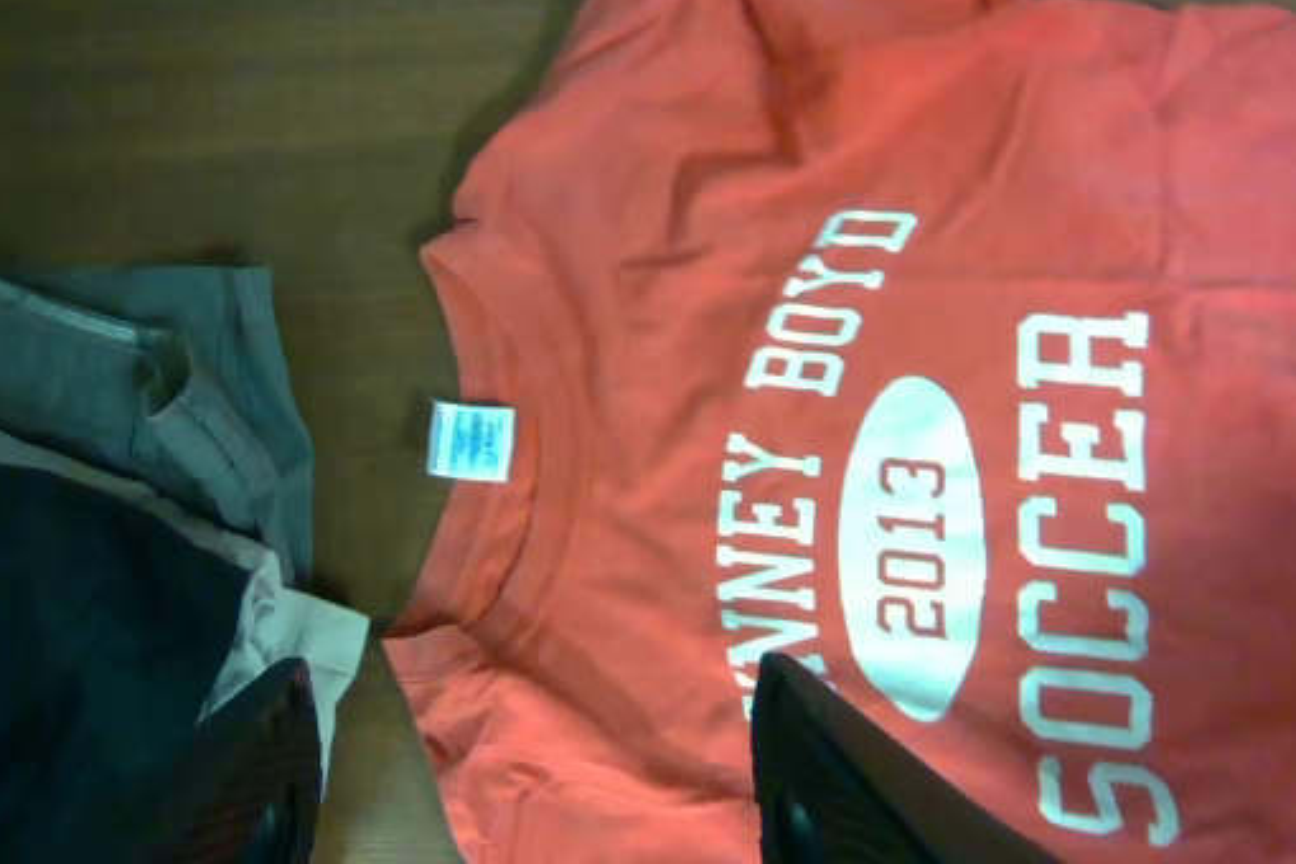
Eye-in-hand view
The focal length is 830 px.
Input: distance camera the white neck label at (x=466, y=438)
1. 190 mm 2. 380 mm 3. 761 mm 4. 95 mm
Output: 2. 380 mm
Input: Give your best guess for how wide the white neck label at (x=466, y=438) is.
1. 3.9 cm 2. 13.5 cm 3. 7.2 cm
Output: 1. 3.9 cm
